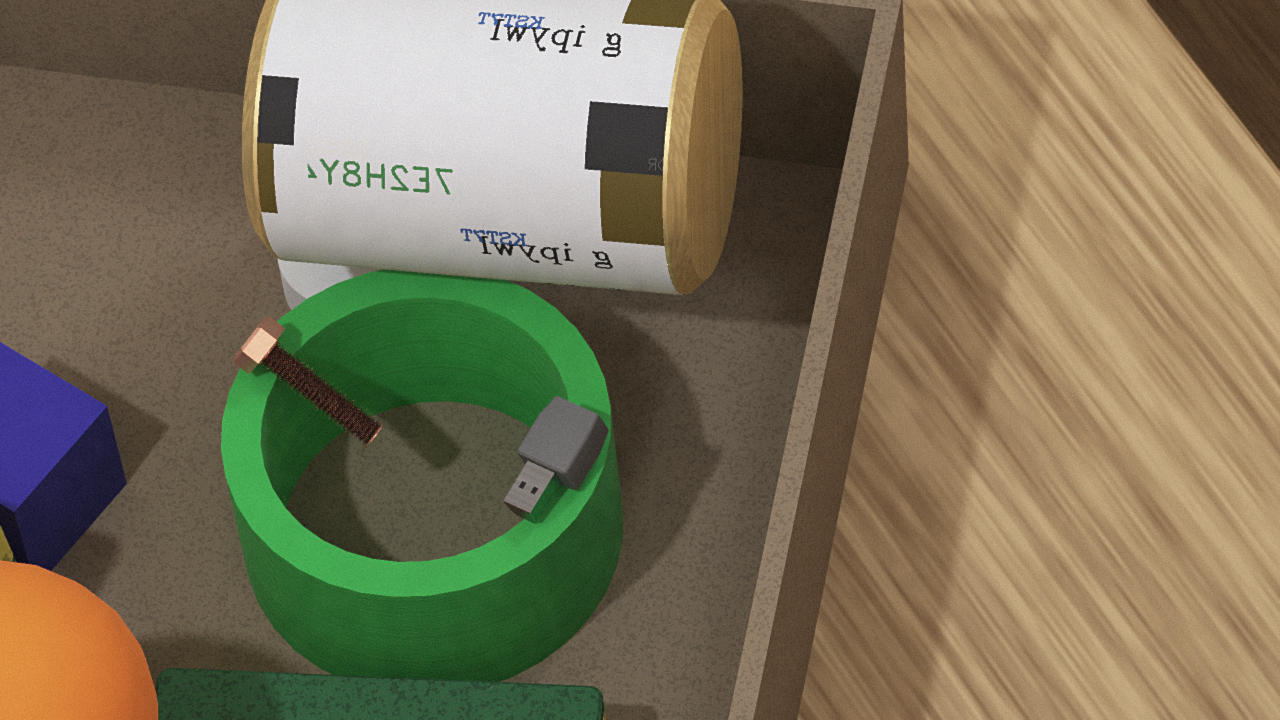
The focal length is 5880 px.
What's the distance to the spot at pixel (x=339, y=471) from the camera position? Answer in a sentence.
I'd say 148cm.
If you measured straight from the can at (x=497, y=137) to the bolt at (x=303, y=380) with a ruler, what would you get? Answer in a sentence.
They're about 8cm apart.
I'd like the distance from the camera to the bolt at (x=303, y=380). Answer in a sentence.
It's about 143cm away.
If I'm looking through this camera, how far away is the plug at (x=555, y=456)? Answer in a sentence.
I'd estimate 141cm.
